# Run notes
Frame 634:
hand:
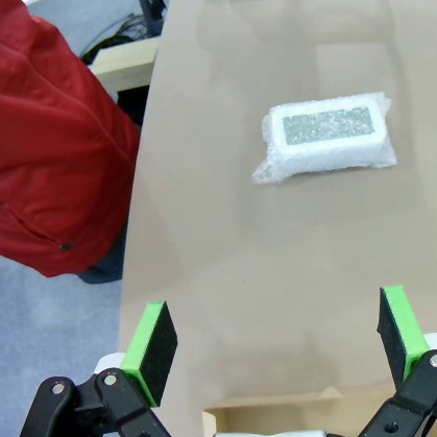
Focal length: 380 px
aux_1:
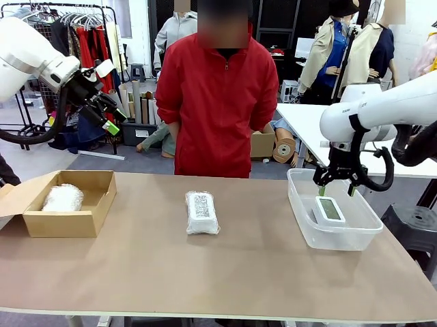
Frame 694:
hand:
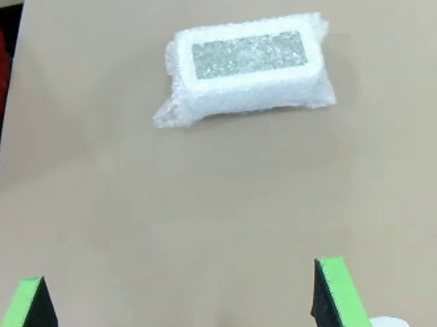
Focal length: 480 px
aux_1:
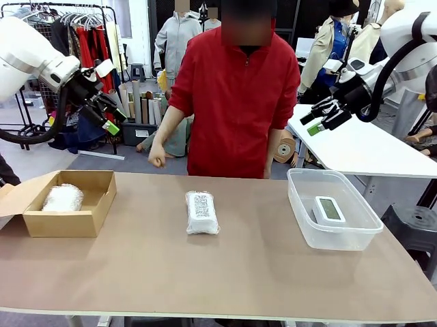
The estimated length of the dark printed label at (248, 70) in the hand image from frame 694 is 10.8 cm.
